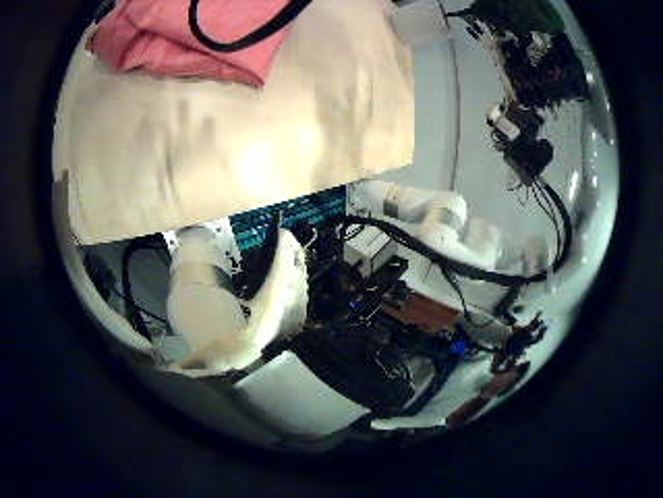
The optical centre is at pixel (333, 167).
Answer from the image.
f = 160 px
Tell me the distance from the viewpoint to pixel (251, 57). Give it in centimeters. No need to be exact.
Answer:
Maybe 17 centimeters.
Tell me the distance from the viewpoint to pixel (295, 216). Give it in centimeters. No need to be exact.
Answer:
Maybe 38 centimeters.
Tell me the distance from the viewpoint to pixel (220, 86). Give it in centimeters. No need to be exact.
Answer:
Maybe 19 centimeters.
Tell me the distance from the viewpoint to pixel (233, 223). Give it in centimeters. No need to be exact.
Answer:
Maybe 27 centimeters.
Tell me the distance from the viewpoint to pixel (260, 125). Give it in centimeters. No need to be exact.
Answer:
Maybe 24 centimeters.
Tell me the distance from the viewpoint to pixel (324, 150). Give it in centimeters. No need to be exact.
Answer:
Maybe 35 centimeters.
